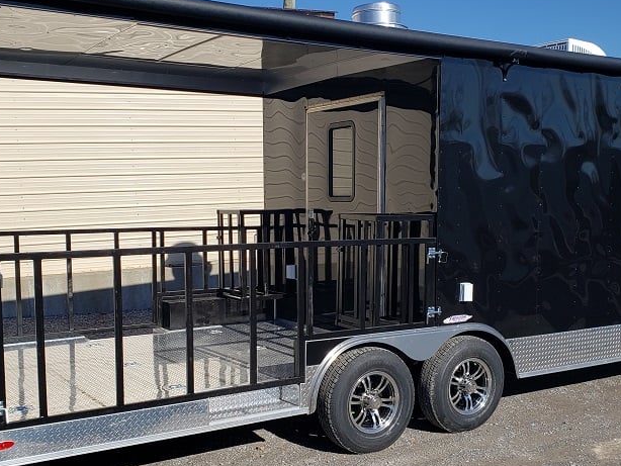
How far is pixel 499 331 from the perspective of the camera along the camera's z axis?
5.55 m

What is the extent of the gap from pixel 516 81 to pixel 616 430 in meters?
2.54

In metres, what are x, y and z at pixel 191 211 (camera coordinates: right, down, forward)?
(-1.60, -0.28, 10.84)

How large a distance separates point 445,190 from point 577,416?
2.06 meters

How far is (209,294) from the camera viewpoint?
23.6 ft

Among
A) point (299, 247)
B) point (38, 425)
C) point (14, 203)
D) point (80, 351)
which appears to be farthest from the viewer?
point (14, 203)

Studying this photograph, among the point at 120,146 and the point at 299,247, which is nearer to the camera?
the point at 299,247

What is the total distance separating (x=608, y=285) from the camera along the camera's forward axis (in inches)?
241

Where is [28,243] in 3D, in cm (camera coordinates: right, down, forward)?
(-337, 12, 967)

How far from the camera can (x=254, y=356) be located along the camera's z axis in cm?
463

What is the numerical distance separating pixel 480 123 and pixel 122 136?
608 cm

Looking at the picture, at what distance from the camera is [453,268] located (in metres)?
5.30

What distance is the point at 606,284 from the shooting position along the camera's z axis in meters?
6.12

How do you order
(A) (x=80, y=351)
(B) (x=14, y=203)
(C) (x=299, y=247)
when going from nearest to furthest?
(C) (x=299, y=247) < (A) (x=80, y=351) < (B) (x=14, y=203)

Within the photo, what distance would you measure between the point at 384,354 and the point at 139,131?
637 centimetres

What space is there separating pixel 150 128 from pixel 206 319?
4422mm

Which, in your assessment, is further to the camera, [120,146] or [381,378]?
[120,146]

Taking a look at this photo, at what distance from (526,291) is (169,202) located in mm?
6110

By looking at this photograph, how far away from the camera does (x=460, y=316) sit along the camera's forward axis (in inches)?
210

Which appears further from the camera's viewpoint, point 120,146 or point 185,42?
point 120,146

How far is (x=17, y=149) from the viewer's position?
977cm

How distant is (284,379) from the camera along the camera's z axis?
4.76 metres

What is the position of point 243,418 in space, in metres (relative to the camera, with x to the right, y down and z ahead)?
(-0.39, 1.07, 4.59)
